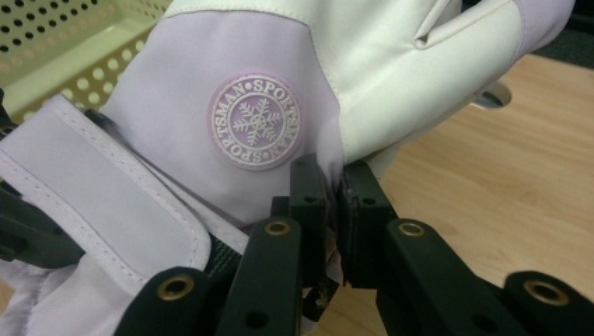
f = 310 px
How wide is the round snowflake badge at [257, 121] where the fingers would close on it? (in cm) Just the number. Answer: 2.7
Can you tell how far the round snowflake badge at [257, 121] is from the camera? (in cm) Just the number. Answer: 9.2
